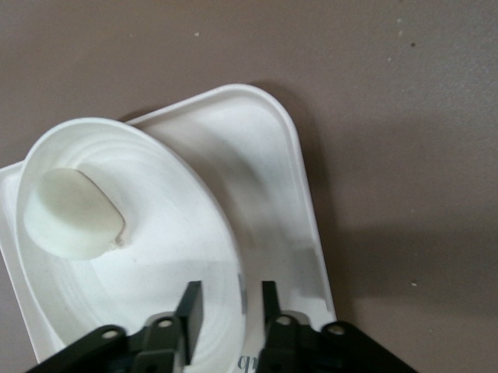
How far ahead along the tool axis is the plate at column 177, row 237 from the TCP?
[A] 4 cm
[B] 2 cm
[A]
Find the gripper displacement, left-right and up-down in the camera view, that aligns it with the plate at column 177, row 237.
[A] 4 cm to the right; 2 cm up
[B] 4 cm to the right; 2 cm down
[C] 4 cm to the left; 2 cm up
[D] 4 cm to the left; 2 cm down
[C]
